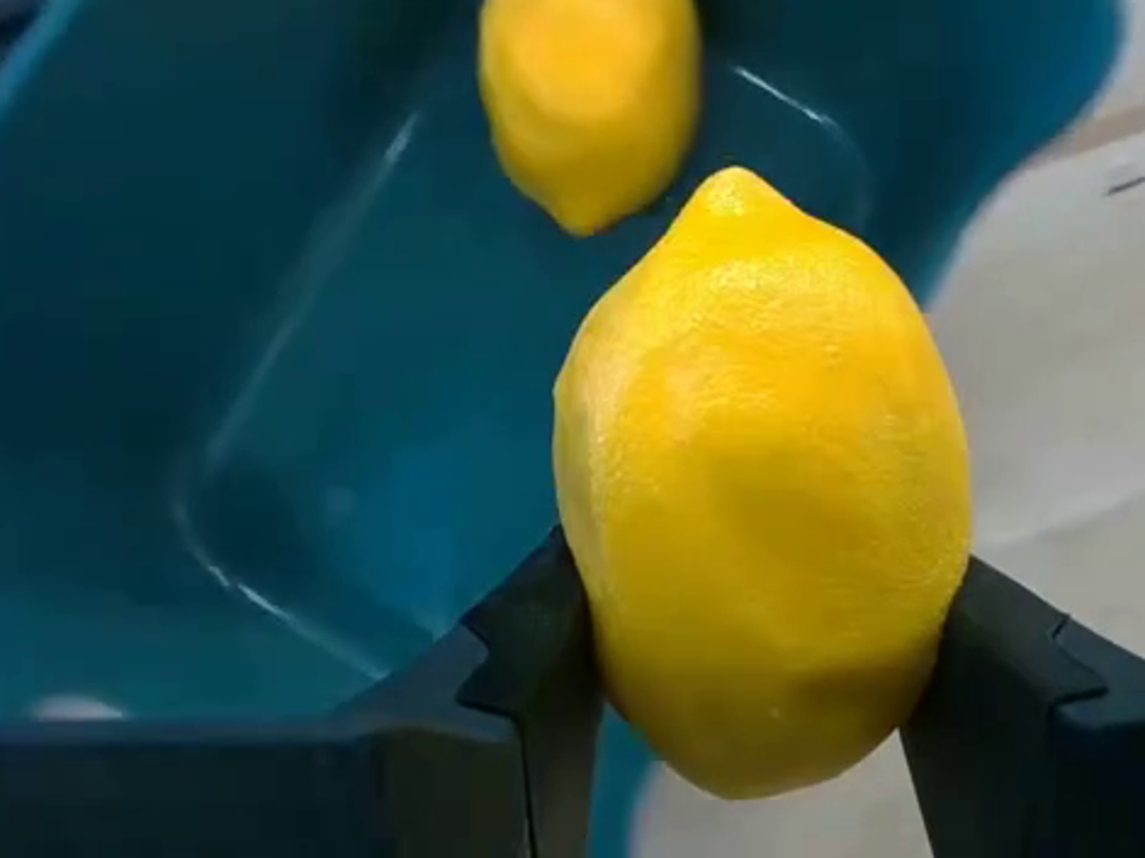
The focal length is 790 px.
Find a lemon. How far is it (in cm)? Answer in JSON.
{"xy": [759, 448], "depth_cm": 7.5}
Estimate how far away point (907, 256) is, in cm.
17.6
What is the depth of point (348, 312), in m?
0.196
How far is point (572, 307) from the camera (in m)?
0.197
